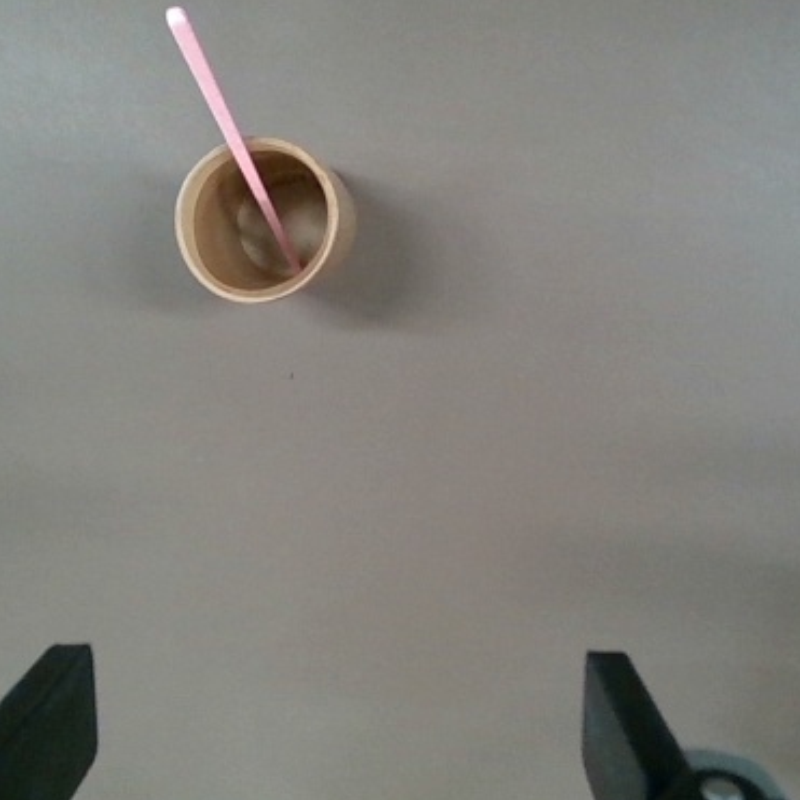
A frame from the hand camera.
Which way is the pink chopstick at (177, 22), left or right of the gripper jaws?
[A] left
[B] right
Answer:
[A]
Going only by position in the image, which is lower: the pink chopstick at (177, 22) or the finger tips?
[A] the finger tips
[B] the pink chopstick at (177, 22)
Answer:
[A]
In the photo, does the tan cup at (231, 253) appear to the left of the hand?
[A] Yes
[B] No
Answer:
[A]
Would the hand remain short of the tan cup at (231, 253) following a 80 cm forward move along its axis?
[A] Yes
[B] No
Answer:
[B]
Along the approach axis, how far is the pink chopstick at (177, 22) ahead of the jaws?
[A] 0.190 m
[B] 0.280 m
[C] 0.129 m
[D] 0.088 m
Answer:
[A]
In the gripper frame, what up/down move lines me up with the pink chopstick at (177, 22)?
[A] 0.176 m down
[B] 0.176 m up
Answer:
[B]
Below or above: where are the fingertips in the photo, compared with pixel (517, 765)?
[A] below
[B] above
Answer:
[B]
